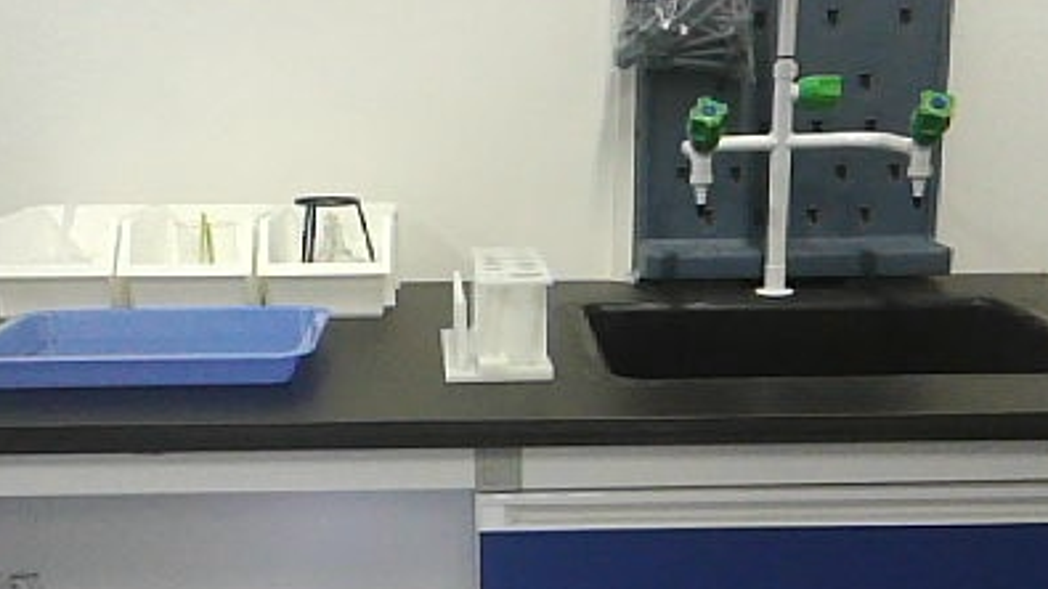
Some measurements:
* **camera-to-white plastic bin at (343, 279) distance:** 1.504 m
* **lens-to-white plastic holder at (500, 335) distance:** 1.212 m
